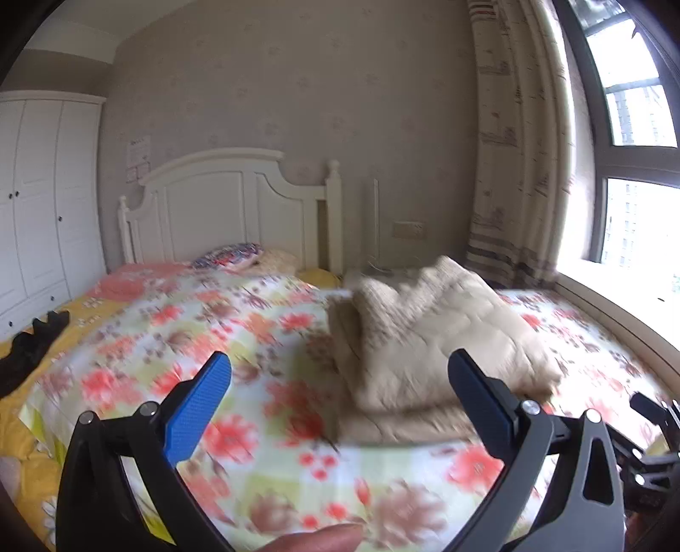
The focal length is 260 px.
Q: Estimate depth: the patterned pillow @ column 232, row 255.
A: about 106.0 centimeters
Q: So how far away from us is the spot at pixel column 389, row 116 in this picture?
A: about 111.9 centimeters
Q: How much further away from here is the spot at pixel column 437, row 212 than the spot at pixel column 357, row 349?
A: about 97.2 centimeters
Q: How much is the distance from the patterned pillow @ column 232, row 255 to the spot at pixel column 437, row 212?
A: about 101.2 centimeters
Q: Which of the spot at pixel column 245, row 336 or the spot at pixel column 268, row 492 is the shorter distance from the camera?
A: the spot at pixel column 268, row 492
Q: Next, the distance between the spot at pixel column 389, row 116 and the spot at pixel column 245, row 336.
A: about 121.9 centimeters
